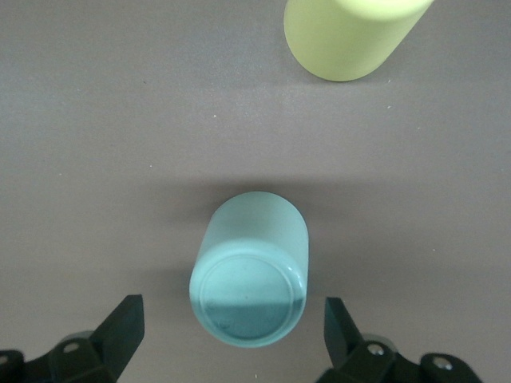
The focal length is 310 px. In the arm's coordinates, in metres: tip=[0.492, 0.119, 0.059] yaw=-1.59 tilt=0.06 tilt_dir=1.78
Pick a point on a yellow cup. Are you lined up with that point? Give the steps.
Yellow cup: at (348, 37)
Where the gripper would land: (237, 305)
Offset right in the picture ≈ 0.055 m
Offset up in the picture ≈ 0.134 m
Picture right, in the arm's axes = (cos(yaw), sin(yaw)) = (cos(-1.59), sin(-1.59)) = (-0.019, -1.000)
Picture up, in the arm's axes = (-sin(yaw), cos(yaw)) = (1.000, -0.019)
Move = offset right × picture right + offset up × picture up = 0.055 × (-0.019, -1.000) + 0.134 × (1.000, -0.019) = (0.133, -0.058) m
Target = tip + move = (0.492, 0.119) + (0.133, -0.058) = (0.625, 0.061) m
Length of the move = √(0.133² + (-0.058)²) = 0.145 m
Lined up (within 0.02 m)? 0.145 ≥ 0.02, so no
